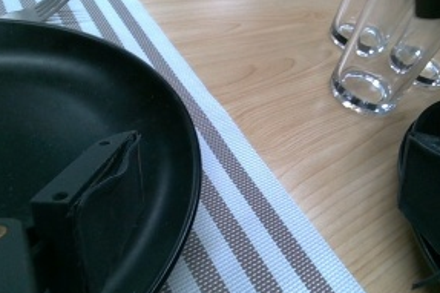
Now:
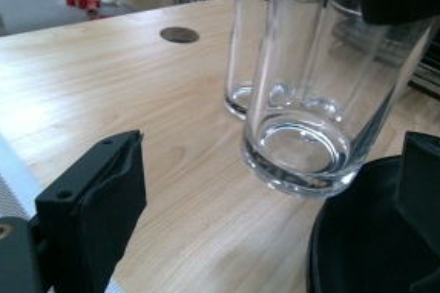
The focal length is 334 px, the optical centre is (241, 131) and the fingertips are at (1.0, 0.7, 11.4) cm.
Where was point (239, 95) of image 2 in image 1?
[344, 30]
